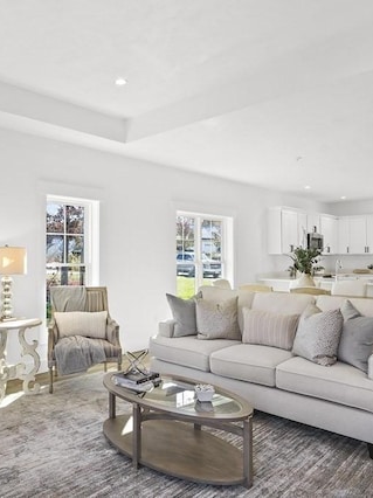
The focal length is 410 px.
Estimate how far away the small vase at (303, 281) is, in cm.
561.3
